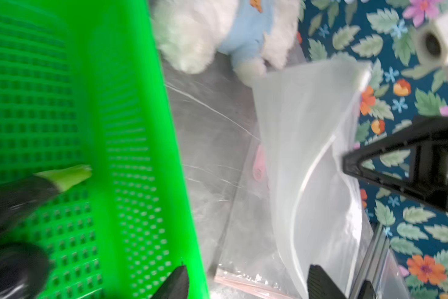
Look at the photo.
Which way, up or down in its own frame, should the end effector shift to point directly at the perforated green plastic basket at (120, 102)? up
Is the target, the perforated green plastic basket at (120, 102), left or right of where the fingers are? left
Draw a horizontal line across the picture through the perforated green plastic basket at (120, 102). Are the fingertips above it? no
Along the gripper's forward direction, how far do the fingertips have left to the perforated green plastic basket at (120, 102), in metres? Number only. 0.111
